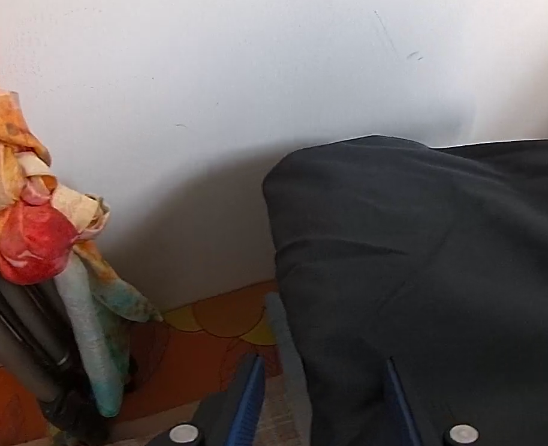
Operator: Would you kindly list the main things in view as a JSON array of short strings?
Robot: ["pale wall", "large black draped item", "multicoloured knotted cloth", "dark poles", "orange patterned surface", "gripper fingers"]
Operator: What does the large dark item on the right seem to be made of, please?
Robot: It seems to be made of fabric, at least on the outside.
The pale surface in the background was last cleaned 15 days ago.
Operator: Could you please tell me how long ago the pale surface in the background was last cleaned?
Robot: 15 days ago
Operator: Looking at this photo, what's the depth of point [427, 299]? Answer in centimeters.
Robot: 12.5 centimeters from the camera.
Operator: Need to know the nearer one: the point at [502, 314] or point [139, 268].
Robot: The point at [502, 314] is closest.
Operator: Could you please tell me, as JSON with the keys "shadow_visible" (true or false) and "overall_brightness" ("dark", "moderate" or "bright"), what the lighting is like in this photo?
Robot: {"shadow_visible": true, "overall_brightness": "moderate"}
